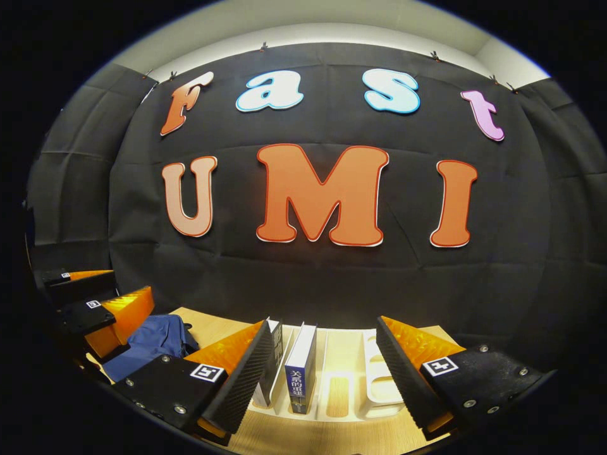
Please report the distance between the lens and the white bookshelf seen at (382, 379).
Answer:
24.5 centimetres.
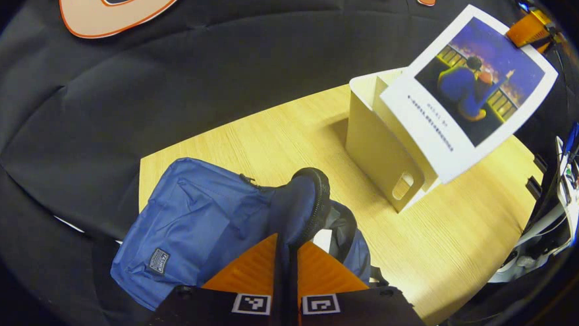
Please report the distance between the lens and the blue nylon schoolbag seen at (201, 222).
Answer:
30.5 centimetres.
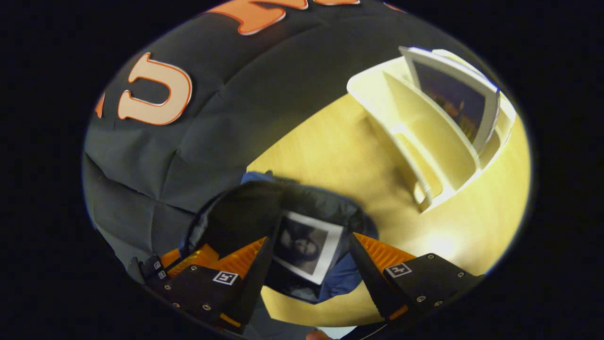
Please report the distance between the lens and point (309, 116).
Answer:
51.4 centimetres.
